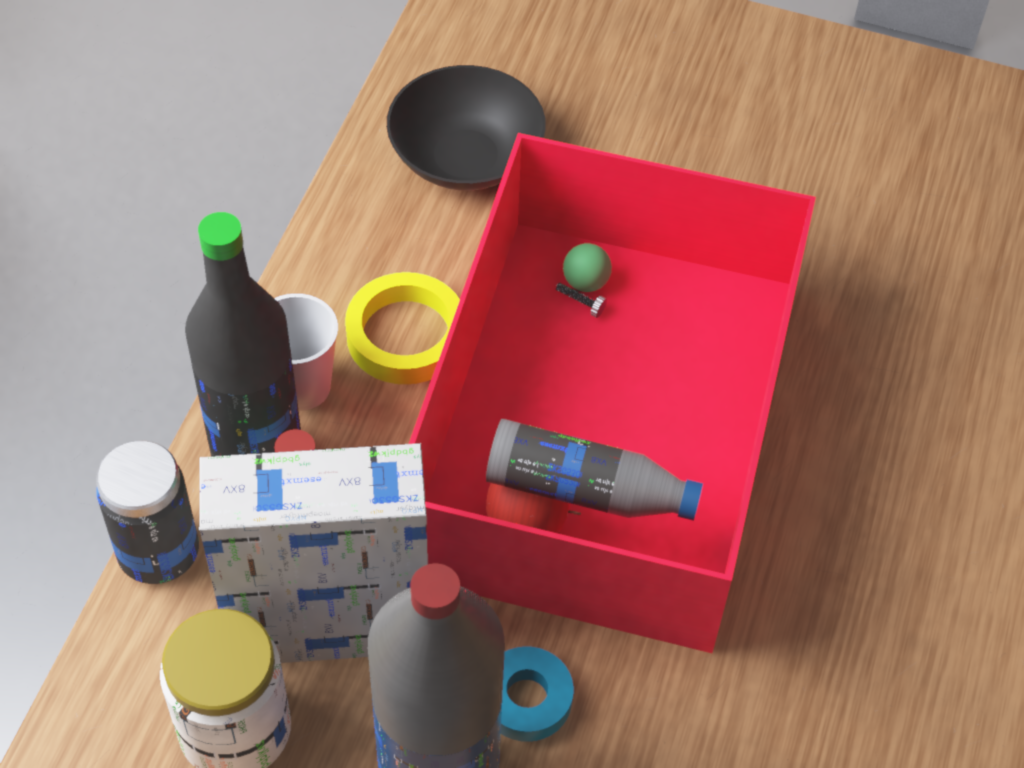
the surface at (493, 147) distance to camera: 1.71 metres
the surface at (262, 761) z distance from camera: 1.34 metres
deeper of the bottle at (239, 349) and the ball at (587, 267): the ball
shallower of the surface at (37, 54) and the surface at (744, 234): the surface at (744, 234)
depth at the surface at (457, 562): 1.41 metres
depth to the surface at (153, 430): 2.55 metres
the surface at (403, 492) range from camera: 1.25 metres
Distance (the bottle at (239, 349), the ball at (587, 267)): 0.37 metres
